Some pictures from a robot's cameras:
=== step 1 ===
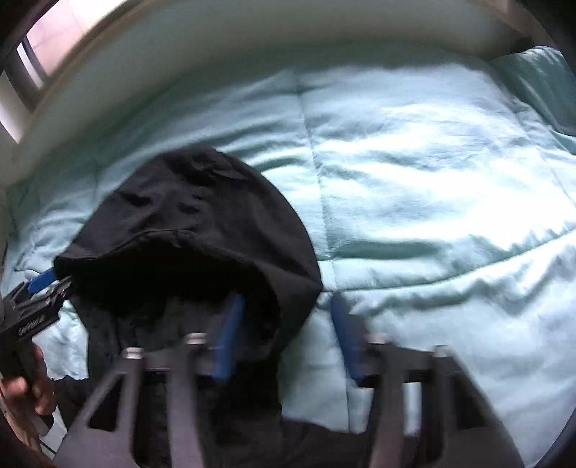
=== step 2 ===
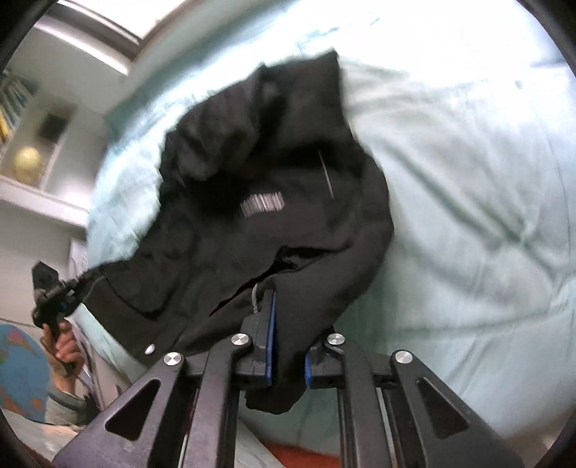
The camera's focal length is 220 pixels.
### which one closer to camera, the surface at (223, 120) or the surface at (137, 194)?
The surface at (223, 120).

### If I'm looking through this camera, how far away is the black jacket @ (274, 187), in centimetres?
32.5 centimetres.

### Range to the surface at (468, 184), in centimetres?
19.1 centimetres.

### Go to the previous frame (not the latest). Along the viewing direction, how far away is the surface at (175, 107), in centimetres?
23.7 centimetres.

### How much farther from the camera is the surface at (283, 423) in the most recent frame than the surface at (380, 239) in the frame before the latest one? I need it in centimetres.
7.8 centimetres.

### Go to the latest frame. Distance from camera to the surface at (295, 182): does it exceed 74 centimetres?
No.

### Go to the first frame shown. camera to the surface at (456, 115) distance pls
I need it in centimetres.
15.6 centimetres.

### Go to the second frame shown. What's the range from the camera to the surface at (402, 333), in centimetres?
20.3 centimetres.

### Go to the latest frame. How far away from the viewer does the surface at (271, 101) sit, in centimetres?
29.5 centimetres.

